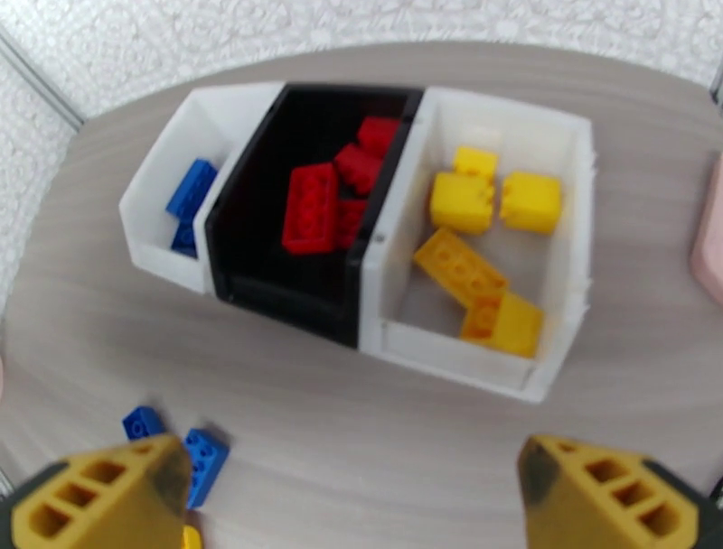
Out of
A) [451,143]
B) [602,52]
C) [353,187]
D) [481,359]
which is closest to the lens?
[481,359]

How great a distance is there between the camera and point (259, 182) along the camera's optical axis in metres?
0.276

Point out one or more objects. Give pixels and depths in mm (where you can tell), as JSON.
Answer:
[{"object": "black bin", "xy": [279, 293], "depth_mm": 248}, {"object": "containers", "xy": [372, 244], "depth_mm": 207}, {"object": "white bin", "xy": [158, 244]}]

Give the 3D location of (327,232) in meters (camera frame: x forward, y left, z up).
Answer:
(0.258, 0.020, 0.032)

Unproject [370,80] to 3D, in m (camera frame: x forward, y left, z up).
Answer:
(0.371, -0.014, 0.216)

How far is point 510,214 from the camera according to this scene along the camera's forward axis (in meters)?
0.252

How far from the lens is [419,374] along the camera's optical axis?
25.0cm

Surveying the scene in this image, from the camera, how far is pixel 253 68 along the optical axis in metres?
0.443

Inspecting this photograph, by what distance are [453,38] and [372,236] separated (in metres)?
0.354

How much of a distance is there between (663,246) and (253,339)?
1.150ft

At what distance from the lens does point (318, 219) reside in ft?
0.867

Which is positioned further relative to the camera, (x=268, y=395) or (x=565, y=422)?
(x=268, y=395)

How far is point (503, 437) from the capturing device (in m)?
0.219

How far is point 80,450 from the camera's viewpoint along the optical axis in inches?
11.67

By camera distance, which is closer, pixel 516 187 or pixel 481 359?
pixel 481 359

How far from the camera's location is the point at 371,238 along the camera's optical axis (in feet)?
0.682

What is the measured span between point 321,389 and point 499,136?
224mm

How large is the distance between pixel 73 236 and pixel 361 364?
0.465 m
